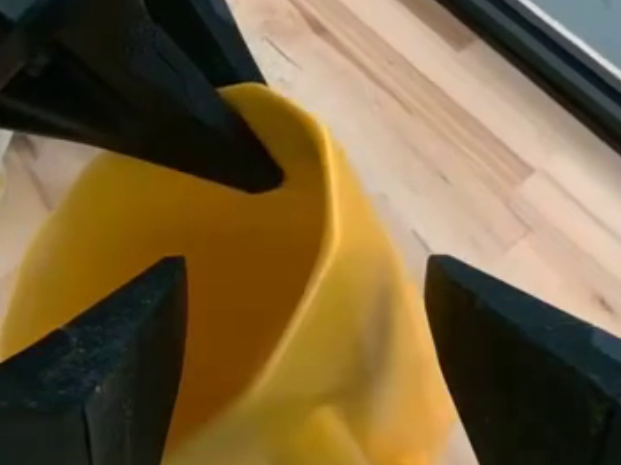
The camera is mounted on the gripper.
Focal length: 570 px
gripper move toward the mug @ [312, 412] - Left 0 centimeters, down 1 centimeter, back 2 centimeters
